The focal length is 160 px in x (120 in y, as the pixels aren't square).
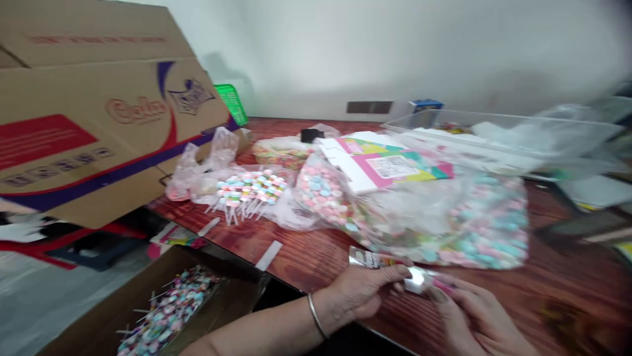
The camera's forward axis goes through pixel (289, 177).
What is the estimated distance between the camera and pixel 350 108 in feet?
3.312

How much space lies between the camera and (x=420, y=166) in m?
0.425

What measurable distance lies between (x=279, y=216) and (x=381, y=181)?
0.285 meters

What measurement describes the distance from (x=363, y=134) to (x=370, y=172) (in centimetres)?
23.8

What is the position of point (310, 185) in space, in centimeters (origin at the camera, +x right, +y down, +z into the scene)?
(5.8, 3.0, 42.4)

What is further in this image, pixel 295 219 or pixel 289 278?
pixel 295 219

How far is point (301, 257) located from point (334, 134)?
0.657 meters

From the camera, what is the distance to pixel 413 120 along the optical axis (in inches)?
29.28

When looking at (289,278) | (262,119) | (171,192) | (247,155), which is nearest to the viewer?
(289,278)

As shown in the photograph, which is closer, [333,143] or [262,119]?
[333,143]

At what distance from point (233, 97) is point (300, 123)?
1.682 ft

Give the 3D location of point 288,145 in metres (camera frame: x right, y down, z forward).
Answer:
(-0.003, -0.166, 0.614)

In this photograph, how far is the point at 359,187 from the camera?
0.361 meters

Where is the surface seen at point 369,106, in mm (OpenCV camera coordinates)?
(490, -572, 953)

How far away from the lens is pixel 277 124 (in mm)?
1198

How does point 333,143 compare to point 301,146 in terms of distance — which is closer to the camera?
point 333,143

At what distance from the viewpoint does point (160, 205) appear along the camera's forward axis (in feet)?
1.862

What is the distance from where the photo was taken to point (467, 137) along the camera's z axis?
508 millimetres

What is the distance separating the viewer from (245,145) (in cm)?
80.4

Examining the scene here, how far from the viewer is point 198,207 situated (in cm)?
54.0

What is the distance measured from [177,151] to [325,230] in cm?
59.3

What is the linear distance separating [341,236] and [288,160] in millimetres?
386

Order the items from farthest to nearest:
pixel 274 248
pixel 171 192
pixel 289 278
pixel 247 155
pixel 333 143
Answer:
pixel 247 155 > pixel 171 192 > pixel 333 143 > pixel 274 248 > pixel 289 278
